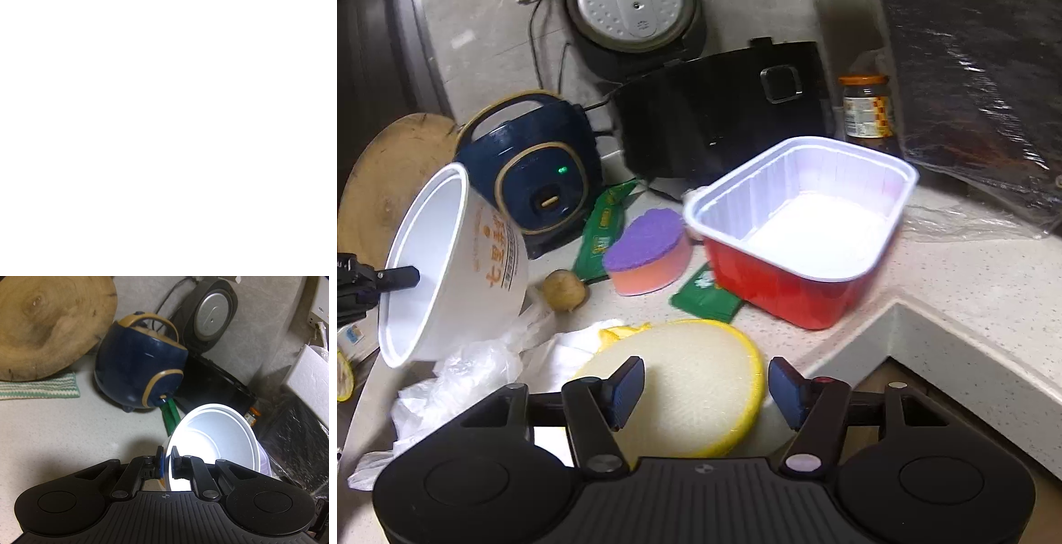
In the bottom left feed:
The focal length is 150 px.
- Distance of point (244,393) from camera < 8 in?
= No.
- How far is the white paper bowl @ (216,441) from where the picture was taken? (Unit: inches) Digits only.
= 9
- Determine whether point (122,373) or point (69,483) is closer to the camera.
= point (69,483)
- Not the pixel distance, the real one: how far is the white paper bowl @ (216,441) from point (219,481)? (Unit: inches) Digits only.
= 5
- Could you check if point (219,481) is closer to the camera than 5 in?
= Yes.
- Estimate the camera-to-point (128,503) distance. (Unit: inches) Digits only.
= 2
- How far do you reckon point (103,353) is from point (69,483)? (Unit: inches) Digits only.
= 12
